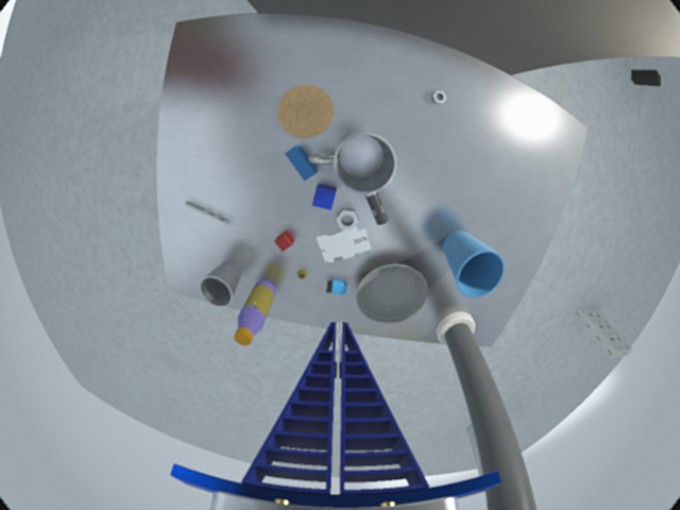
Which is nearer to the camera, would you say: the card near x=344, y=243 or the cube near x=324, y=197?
the cube

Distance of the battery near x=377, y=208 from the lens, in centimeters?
approx. 40.2 cm

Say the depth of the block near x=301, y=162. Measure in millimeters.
approx. 360 mm

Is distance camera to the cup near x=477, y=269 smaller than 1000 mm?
yes

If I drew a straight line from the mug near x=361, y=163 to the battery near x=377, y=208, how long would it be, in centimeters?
approx. 7.6 cm

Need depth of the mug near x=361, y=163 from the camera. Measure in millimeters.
approx. 386 mm

